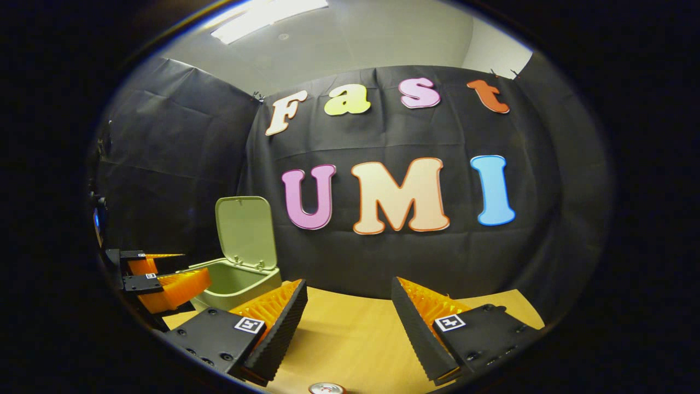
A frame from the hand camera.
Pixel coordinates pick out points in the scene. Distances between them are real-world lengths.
the spot at pixel x=216, y=171 / the spot at pixel x=285, y=130 distance ... 19 inches.
the spot at pixel x=363, y=119 / the spot at pixel x=456, y=103 distance ... 20 inches.
camera-to-spot at pixel x=269, y=300 distance ... 4 inches.
